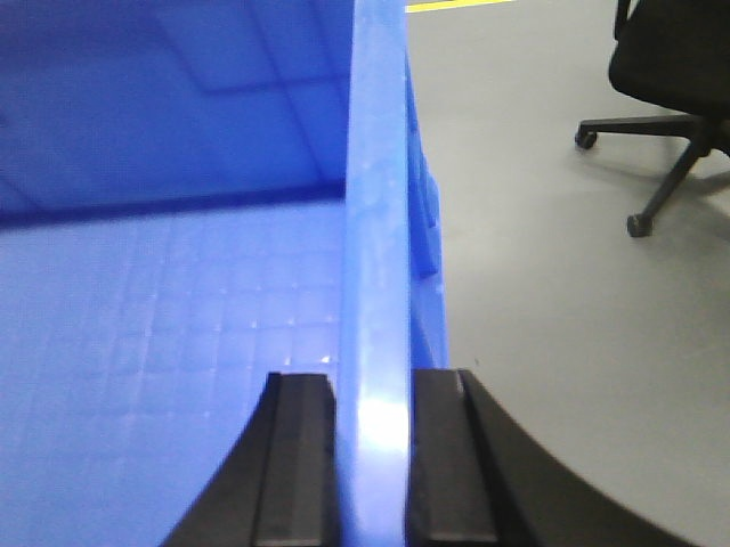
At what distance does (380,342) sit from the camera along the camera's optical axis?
0.325ft

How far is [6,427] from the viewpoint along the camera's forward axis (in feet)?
0.971

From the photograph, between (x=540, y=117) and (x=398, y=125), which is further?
(x=540, y=117)

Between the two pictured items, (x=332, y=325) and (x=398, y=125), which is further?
(x=332, y=325)

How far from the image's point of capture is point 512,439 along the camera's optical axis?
8.5cm

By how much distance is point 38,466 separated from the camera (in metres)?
0.299

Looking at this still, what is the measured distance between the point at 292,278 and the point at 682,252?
1367 millimetres

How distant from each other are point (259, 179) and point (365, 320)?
225 mm

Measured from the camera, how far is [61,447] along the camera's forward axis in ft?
0.958

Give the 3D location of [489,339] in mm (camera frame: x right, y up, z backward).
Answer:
(297, -204, -1343)

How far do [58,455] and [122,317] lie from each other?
0.076 metres

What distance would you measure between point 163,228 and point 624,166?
1.576 metres

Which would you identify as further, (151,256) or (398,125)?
(151,256)

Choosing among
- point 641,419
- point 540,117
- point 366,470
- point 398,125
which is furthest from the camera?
point 540,117

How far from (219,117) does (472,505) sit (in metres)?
0.258

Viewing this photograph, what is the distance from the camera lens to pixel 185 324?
300 millimetres

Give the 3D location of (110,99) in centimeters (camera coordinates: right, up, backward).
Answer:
(-13.0, 7.9, -28.9)

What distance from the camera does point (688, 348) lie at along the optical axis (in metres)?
1.298

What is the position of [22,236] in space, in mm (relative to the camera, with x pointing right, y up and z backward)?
(-218, 11, -362)

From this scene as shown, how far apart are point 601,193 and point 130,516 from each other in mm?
1478

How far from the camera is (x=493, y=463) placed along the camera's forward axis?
80 mm

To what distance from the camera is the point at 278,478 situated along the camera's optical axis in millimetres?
81

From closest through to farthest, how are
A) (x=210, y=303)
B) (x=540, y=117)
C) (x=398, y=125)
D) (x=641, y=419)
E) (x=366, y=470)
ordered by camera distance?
(x=366, y=470) → (x=398, y=125) → (x=210, y=303) → (x=641, y=419) → (x=540, y=117)
